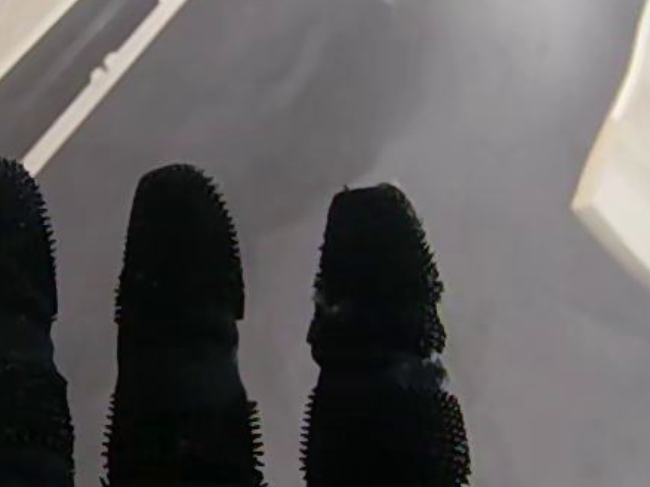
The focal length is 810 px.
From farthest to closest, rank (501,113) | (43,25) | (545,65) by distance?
(545,65) > (501,113) > (43,25)

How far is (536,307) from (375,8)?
31.3 cm

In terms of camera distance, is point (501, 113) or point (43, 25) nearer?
point (43, 25)

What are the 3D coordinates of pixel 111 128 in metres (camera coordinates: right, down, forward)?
(-0.153, -0.083, 0.561)

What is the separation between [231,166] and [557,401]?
1.209 ft

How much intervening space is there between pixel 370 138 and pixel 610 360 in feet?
1.065

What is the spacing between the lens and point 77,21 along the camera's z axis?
1.853 feet

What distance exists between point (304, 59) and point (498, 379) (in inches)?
12.55

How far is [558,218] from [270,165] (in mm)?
342

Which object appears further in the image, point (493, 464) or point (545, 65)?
point (545, 65)

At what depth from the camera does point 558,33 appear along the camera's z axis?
0.950 m

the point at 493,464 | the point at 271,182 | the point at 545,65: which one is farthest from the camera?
the point at 545,65

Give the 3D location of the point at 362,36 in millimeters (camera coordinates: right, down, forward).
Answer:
(31, -190, 753)

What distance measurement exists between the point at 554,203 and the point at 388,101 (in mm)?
217

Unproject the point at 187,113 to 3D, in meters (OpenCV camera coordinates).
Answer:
(-0.106, -0.100, 0.607)

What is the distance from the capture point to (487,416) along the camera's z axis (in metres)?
0.715

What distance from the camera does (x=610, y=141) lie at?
3.124ft

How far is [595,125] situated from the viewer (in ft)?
3.101

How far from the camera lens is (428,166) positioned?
0.758 metres

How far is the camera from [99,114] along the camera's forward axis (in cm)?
55.7

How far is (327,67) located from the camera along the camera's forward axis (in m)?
0.715

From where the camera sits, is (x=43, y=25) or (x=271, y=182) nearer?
(x=43, y=25)

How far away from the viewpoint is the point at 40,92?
20.88 inches
